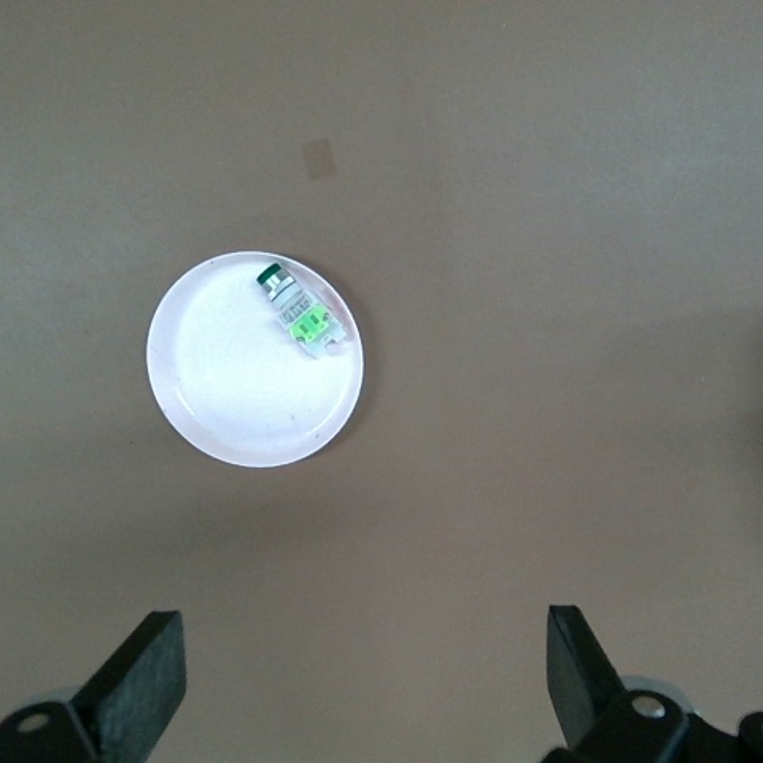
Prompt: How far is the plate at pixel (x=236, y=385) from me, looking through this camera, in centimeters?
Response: It's roughly 54.4 cm from the lens.

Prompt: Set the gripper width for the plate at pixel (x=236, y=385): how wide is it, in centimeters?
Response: Somewhere near 18.6 cm.

